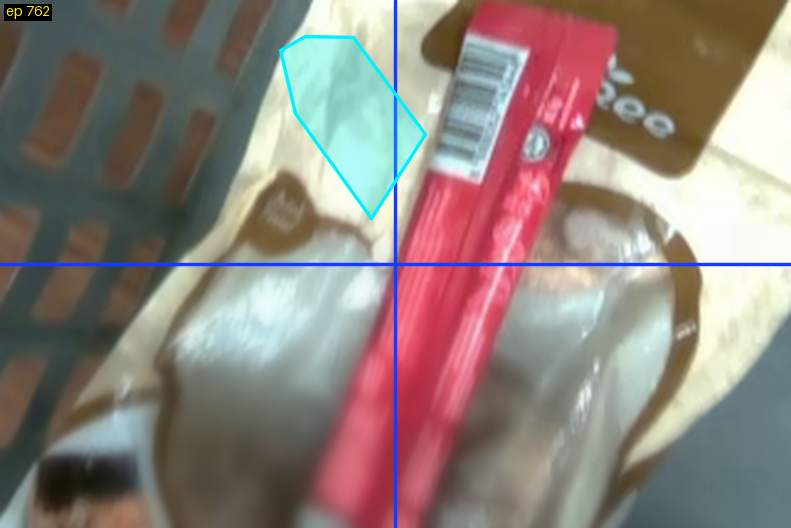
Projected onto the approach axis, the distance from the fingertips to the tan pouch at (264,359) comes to 4 inches.
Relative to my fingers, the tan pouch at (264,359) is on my left.
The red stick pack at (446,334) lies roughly 3 inches from the fingertips.
